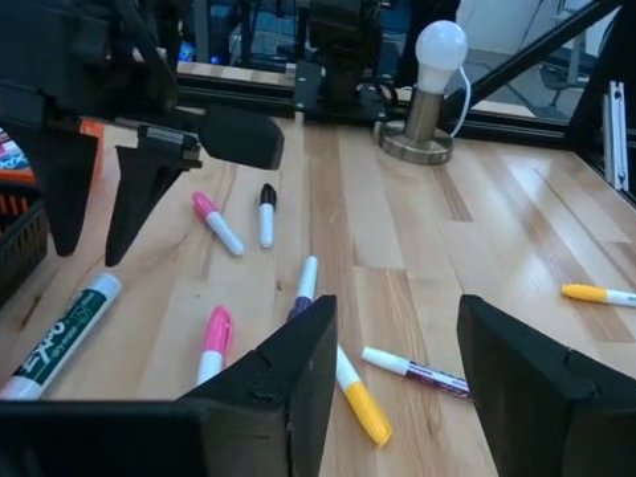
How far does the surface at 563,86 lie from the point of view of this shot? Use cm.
285.8
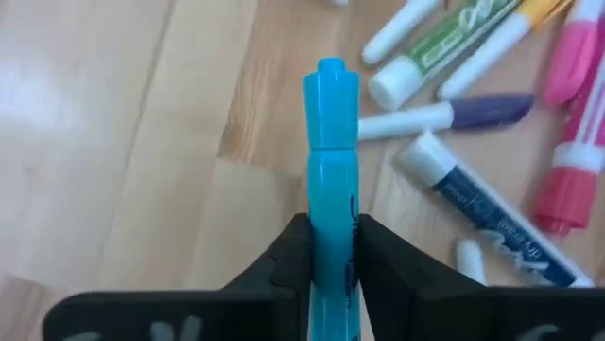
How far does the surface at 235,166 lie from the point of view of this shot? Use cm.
14.9
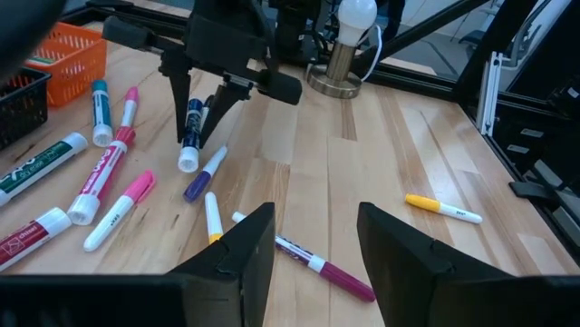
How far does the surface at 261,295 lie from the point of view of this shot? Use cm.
8.0
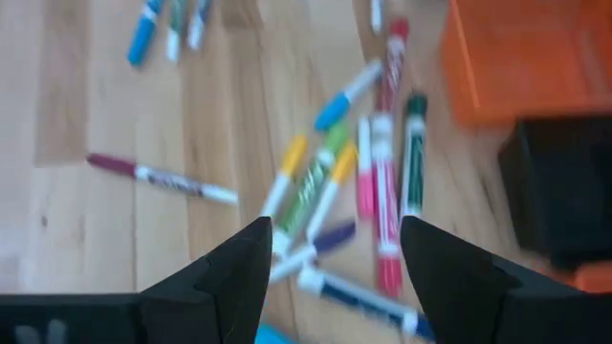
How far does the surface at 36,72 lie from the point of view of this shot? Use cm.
29.3
